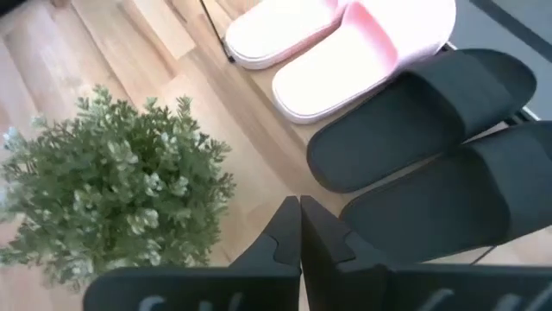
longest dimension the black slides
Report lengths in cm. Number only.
25.6

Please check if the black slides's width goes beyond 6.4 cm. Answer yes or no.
Yes

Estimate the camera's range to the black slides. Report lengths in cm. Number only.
29.7

